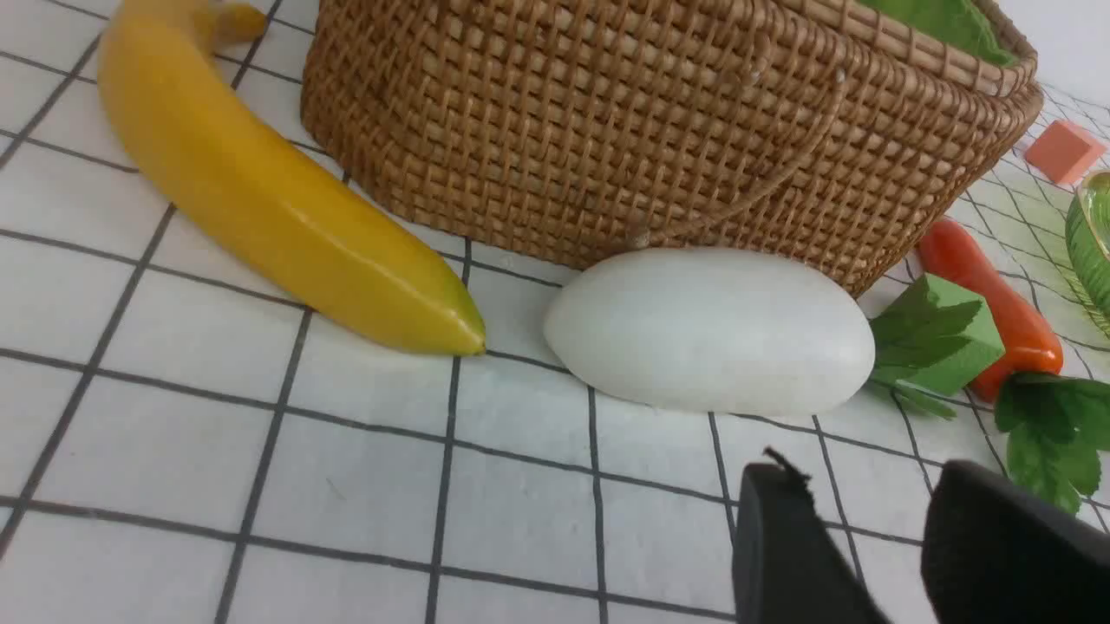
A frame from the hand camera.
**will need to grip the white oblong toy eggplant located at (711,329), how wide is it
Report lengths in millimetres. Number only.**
58

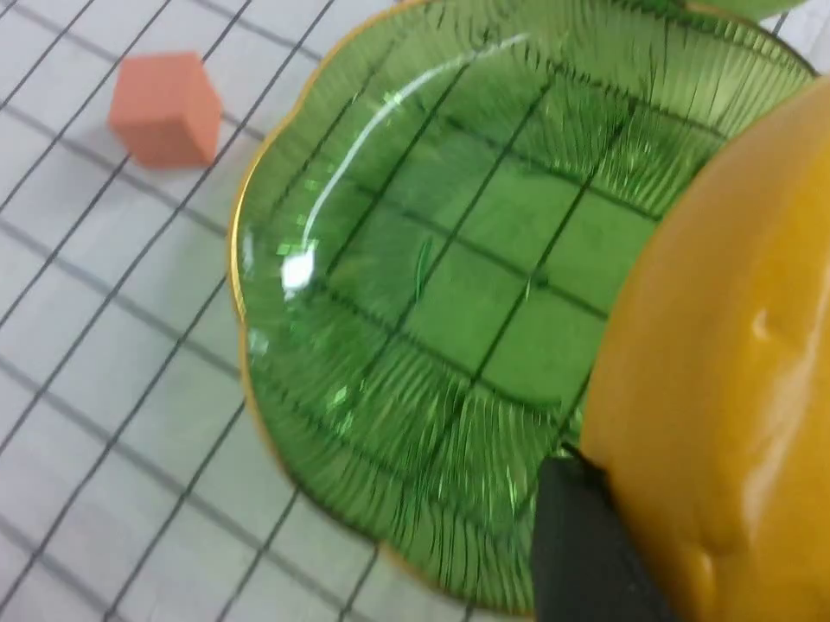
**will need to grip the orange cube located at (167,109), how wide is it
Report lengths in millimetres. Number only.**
51

